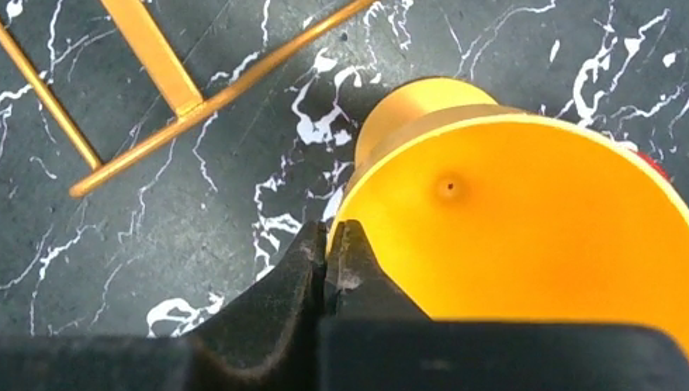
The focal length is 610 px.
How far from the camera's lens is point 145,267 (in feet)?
0.924

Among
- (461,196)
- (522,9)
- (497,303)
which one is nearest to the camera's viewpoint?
(497,303)

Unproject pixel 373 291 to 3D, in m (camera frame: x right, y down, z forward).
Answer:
(0.005, 0.015, 0.097)

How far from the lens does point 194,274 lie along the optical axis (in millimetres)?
285

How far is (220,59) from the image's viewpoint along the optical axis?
0.871 feet

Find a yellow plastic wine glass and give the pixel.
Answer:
(525, 227)

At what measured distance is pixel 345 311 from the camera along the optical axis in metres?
0.088

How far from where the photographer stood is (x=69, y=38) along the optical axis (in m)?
0.257

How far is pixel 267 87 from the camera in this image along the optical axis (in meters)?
0.270

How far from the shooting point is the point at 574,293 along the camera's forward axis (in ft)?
0.575

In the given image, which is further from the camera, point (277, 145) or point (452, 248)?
point (277, 145)

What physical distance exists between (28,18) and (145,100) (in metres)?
0.057

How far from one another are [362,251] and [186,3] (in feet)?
0.598

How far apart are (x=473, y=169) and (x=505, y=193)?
0.046 feet

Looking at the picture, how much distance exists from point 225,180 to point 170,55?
7.5cm

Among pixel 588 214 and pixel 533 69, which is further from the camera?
pixel 533 69

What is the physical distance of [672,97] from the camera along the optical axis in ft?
0.954

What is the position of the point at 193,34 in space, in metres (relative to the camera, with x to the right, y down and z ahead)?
(-0.065, -0.070, 0.262)
